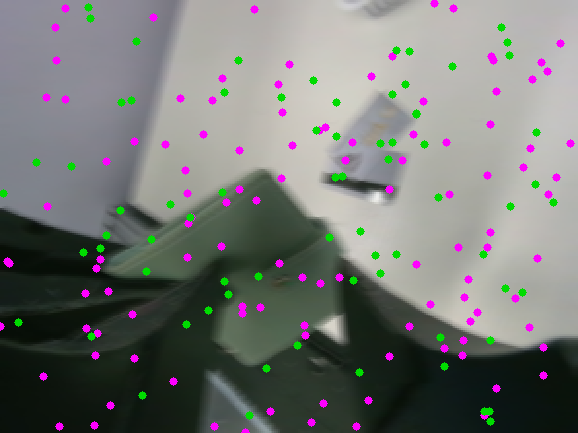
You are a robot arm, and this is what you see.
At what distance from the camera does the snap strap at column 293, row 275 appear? Approx. 6.2 in
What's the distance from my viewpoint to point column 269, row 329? Approx. 7.0 in
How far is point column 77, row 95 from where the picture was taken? Approx. 25.1 in
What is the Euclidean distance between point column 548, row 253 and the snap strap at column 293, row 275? Approx. 8.9 in
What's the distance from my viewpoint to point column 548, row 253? Approx. 10.5 in
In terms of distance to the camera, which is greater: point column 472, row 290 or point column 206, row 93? Point column 206, row 93
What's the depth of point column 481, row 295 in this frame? Approx. 11.6 in
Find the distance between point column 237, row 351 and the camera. Approx. 7.3 in
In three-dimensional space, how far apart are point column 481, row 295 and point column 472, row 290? Approx. 0.3 in
